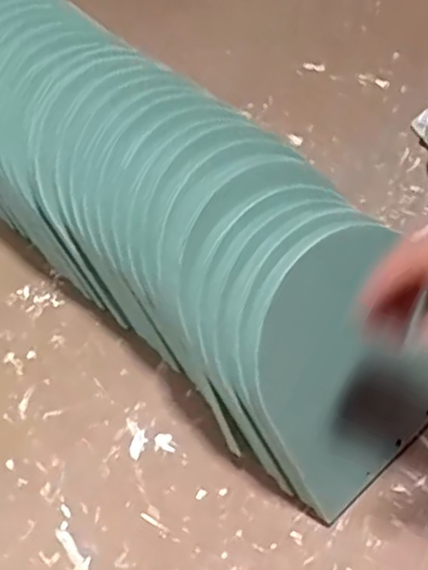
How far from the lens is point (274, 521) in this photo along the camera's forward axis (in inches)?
17.79

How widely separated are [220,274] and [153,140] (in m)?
0.10

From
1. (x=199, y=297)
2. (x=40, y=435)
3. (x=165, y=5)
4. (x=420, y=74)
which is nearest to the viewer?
(x=199, y=297)

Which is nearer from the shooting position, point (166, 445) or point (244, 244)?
point (244, 244)

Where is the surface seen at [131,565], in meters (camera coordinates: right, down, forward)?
(-0.054, 0.184, 0.442)

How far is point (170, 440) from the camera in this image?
48.8 centimetres

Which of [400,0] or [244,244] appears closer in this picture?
[244,244]

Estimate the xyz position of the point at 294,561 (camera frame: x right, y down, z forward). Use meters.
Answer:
(0.053, 0.182, 0.437)

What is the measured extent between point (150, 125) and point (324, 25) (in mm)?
344

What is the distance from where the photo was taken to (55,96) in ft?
1.52

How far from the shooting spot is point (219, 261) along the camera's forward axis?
1.359 ft

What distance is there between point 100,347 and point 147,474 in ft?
0.36

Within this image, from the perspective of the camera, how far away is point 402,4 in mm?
734

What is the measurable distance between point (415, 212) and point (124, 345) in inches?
10.74

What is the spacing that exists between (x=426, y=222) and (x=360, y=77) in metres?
0.18

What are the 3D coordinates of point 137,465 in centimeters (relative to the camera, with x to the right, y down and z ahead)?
(-5.4, 12.9, 48.1)

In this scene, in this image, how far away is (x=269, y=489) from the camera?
464 mm

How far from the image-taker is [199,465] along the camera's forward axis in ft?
1.56

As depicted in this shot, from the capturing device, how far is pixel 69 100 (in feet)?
1.51

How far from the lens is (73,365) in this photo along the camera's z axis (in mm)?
528

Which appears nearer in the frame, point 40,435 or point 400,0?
point 40,435

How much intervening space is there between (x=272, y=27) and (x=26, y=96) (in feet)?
1.16

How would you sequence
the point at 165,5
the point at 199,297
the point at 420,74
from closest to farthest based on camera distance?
1. the point at 199,297
2. the point at 420,74
3. the point at 165,5
